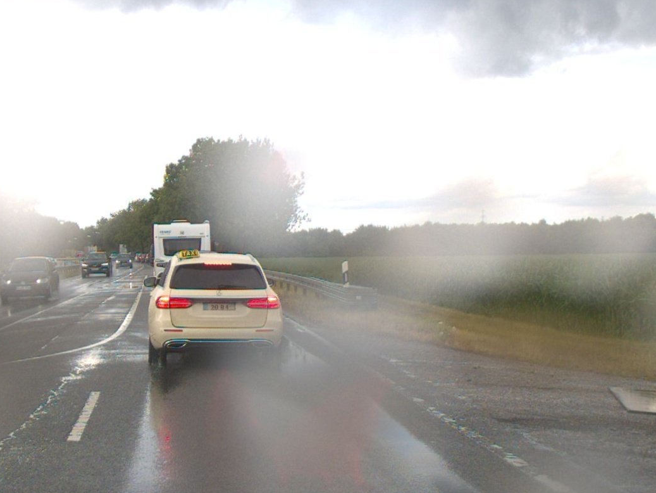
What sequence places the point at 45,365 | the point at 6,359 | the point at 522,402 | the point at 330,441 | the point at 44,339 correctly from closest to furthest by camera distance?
1. the point at 330,441
2. the point at 522,402
3. the point at 45,365
4. the point at 6,359
5. the point at 44,339

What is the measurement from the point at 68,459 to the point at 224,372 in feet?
18.2

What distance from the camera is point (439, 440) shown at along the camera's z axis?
8.38 m

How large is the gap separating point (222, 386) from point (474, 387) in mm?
2900

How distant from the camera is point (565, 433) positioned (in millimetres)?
9022

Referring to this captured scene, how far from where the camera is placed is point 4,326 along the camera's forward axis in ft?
69.1

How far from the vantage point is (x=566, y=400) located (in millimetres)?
11282

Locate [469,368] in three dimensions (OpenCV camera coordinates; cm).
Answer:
(188, 156, 1396)

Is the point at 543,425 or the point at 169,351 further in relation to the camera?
the point at 169,351

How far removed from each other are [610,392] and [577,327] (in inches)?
600

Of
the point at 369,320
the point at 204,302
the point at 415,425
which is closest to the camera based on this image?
the point at 415,425

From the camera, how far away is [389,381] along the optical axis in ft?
39.2

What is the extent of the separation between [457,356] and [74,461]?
357 inches

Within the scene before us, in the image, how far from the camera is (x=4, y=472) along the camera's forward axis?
22.4ft

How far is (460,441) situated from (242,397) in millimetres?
3129

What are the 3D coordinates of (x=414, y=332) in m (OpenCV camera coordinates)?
(1.51, 1.45, 18.42)

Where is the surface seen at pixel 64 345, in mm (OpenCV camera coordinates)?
(-4377, 1575, 16689)

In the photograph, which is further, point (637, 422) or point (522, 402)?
point (522, 402)

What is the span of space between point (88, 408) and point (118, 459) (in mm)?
2526

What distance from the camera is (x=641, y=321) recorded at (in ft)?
80.7

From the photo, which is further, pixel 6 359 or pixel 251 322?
pixel 6 359

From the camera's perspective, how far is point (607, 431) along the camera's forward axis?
928cm

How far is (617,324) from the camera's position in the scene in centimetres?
2605
